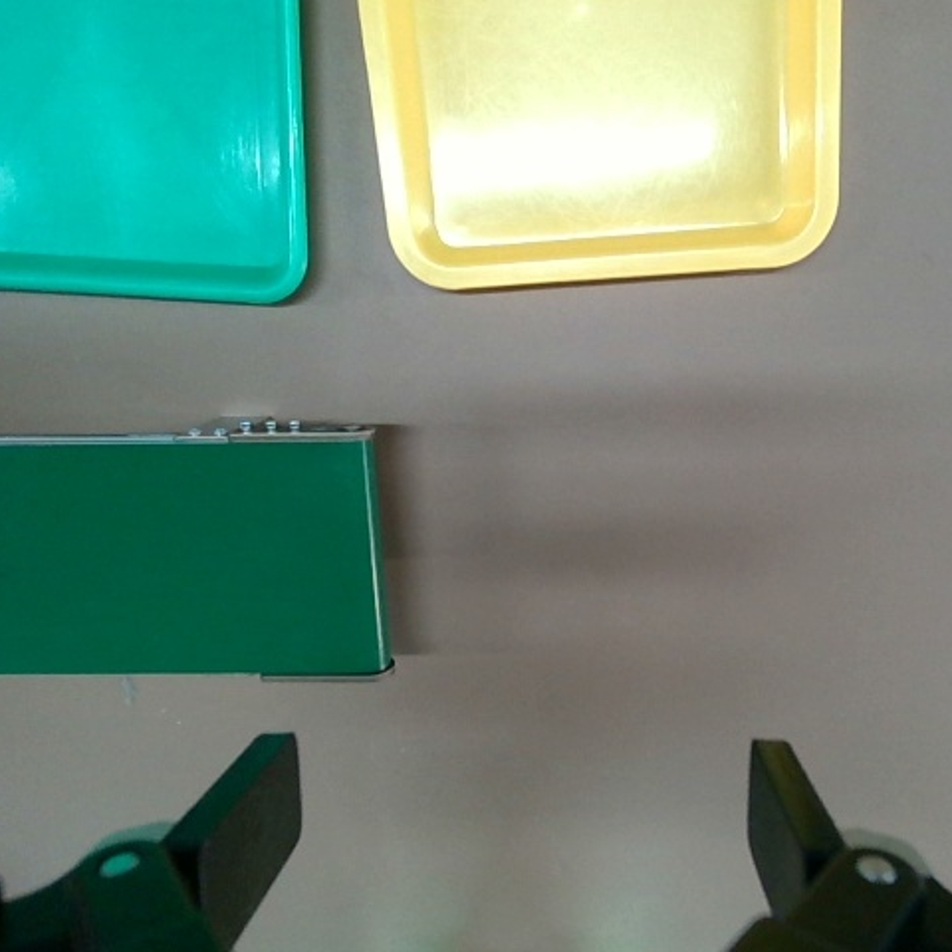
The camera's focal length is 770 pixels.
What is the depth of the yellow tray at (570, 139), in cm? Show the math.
Real size ≈ 26.3 cm
Opposite edges: (379, 144), (837, 144)
Size in pixels = 837 - 379 = 458 px
Distance = focal length * real size / size in pixels = 770 * 26.3 / 458 = 44.2 cm
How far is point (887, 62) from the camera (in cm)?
44.8
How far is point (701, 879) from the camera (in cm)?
60.2
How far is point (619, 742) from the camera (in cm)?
57.0
